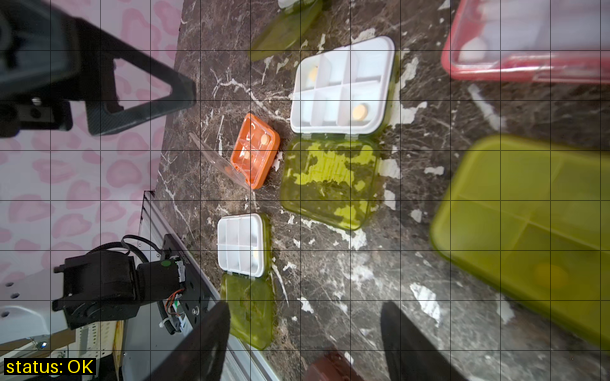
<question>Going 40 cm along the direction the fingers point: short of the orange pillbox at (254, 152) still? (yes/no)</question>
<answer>No</answer>
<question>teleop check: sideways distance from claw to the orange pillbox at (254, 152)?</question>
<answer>In the left-right direction, the orange pillbox at (254, 152) is displaced from the claw by 6.1 cm left.</answer>
